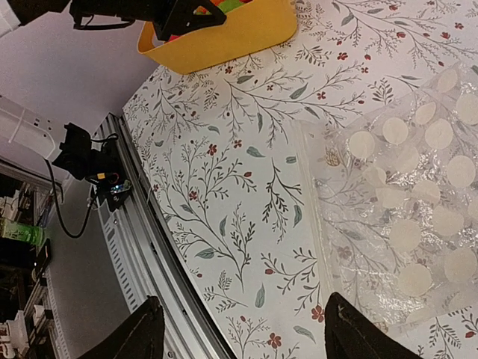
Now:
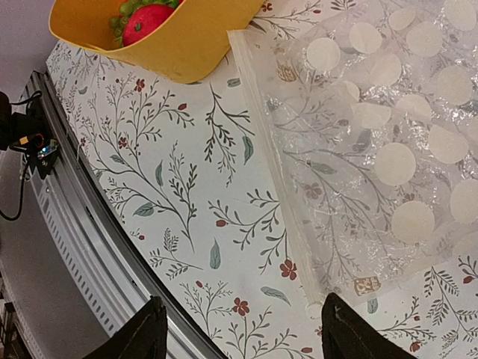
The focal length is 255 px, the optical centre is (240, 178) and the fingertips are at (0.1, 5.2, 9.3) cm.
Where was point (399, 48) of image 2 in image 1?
[420, 140]
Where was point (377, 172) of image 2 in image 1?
[391, 241]
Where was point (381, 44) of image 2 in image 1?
[407, 136]
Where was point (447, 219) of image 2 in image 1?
[441, 279]
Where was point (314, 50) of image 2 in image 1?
[354, 141]
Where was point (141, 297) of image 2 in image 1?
[189, 324]
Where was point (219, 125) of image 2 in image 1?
[276, 193]
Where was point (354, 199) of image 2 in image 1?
[376, 261]
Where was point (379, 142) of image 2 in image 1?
[395, 218]
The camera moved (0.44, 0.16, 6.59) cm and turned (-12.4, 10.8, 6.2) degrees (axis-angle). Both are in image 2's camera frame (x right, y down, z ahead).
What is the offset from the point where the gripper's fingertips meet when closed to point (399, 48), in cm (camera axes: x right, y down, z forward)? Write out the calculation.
Same point in image 1: (420, 140)
Lens distortion: large, but it mostly cancels out here
With the camera's turn undone = (420, 140) rotated by (12.4, -10.8, -6.2) degrees = (357, 72)
Shift in x = 357 − 399 = -42 px
Pixels from centre = 357 − 240 = 117 px
Depth = (focal length × move right − pixels from centre × move ahead) ÷ shift = (255 × 0.44 − 117 × 6.59) ÷ (-42) = (112.2 − 771.03) ÷ (-42) = -658.83 ÷ (-42) = 15.7 cm
Right of the camera ≈ 12.7 cm
Down from the camera ≈ -10.3 cm
From the fingertips = (right, down, depth) − fingertips = (12.7, -10.3, 15.7) − (0.1, 5.2, 9.3) = (12.6, -15.5, 6.4) cm
Is that point where the fingertips would close? no
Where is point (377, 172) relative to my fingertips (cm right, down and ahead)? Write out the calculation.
Same point in image 1: (391, 241)
Lens distortion: too large to triangulate
Depth ≈ 15.4 cm
Right of the camera ≈ 9.2 cm
Down from the camera ≈ -0.4 cm
From the fingertips = (right, down, depth) − fingertips = (9.2, -0.4, 15.4) − (0.1, 5.2, 9.3) = (9.1, -5.6, 6.1) cm
Is that point where the fingertips would close? no
